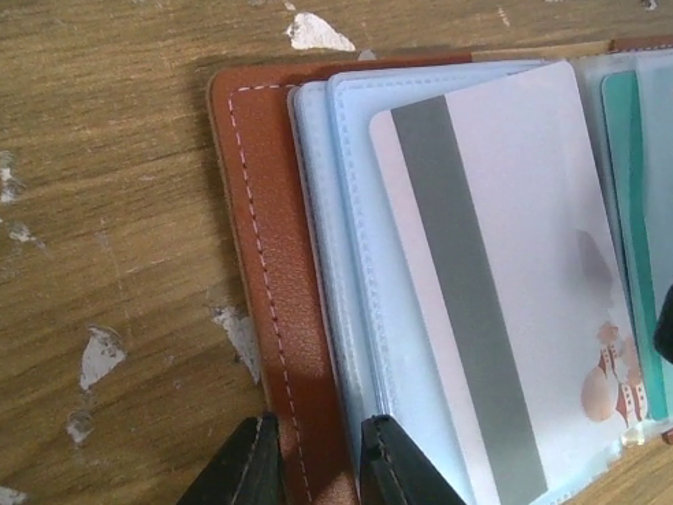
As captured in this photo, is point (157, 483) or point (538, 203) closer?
point (157, 483)

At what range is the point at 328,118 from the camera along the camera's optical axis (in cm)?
9.4

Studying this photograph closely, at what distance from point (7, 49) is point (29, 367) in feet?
0.160

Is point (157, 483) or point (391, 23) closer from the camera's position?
point (157, 483)

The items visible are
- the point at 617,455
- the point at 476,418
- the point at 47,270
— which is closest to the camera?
the point at 47,270

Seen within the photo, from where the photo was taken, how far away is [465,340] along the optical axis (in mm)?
104

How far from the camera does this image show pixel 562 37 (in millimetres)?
133

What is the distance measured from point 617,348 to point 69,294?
0.116 meters

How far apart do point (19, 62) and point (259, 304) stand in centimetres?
5.3

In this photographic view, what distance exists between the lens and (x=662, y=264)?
133 mm

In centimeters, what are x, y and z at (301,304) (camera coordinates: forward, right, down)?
(9.6, -0.6, 0.9)

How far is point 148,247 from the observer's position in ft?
0.290

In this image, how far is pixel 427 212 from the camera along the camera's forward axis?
0.329 feet

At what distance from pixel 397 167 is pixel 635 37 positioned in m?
0.093

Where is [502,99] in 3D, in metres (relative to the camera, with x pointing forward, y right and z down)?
(0.110, 0.033, -0.031)

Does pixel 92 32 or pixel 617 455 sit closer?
pixel 92 32

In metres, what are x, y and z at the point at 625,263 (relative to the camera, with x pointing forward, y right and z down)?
(0.129, 0.068, 0.003)

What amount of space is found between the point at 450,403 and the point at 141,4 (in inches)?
3.52

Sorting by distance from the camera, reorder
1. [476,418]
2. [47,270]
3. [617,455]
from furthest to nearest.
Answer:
[617,455]
[476,418]
[47,270]

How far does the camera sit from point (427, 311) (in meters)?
0.100

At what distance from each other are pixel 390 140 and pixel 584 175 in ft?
0.166

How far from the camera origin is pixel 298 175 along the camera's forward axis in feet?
0.314

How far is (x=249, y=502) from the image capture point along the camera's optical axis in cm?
7.3
